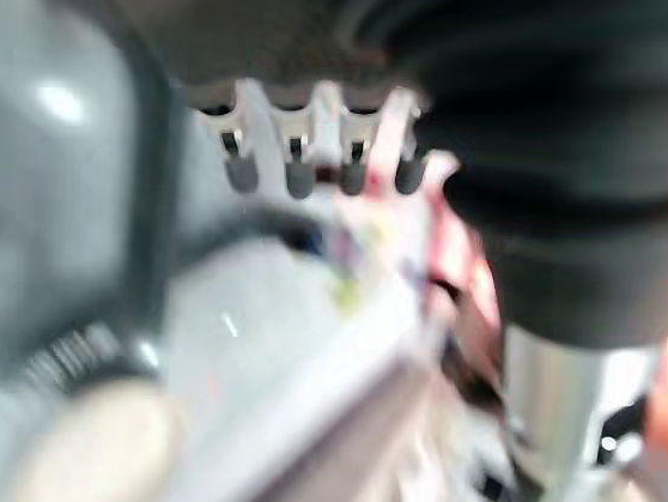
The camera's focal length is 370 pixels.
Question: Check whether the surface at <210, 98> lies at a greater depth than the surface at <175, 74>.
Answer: Yes

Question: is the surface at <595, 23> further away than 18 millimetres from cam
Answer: Yes

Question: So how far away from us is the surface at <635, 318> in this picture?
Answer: Around 86 millimetres.

